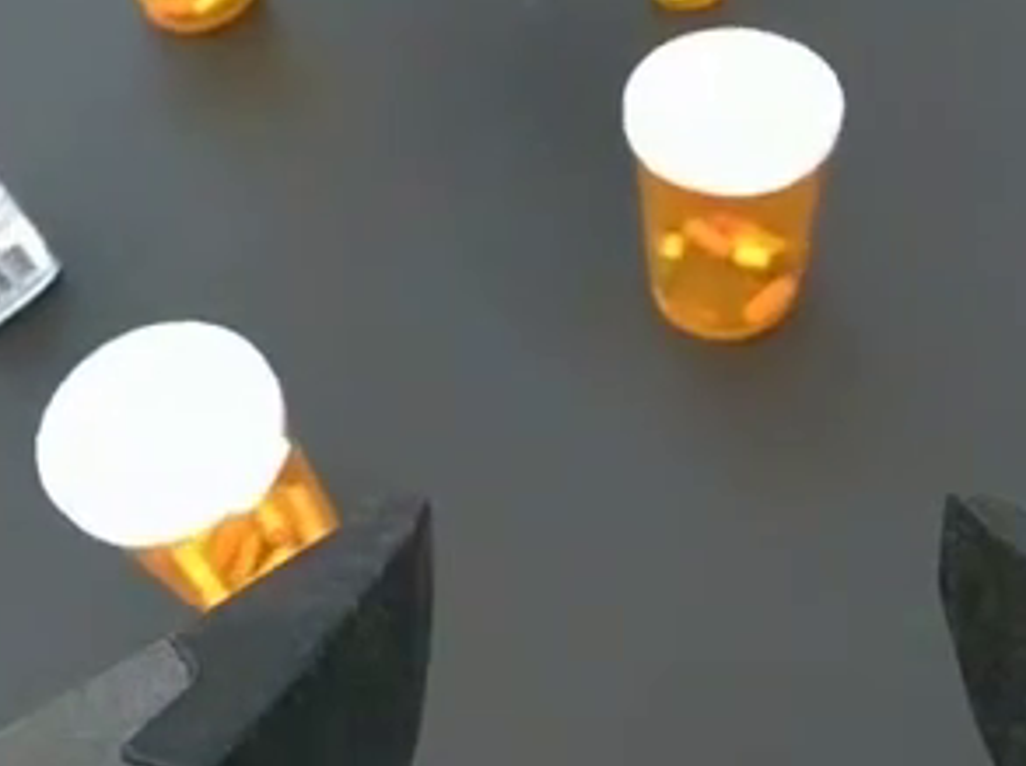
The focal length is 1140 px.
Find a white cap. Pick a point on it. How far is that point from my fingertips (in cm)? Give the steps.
Where the fingertips would meet: at (682, 549), depth: about 11.0 cm
White cap: at (733, 106), depth: about 24.8 cm
Ahead = object depth - fingertip depth = 24.8 - 11.0 = 13.8 cm
Right of the fingertips: about 2.4 cm
Down from the fingertips: about -7.3 cm
Total distance = sqrt(ahead^2 + right^2 + down^2) = sqrt(13.8^2 + 2.4^2 + (-7.3)^2) = 15.8 cm
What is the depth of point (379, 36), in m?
0.37
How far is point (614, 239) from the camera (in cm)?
31.4
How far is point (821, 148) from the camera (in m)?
0.24
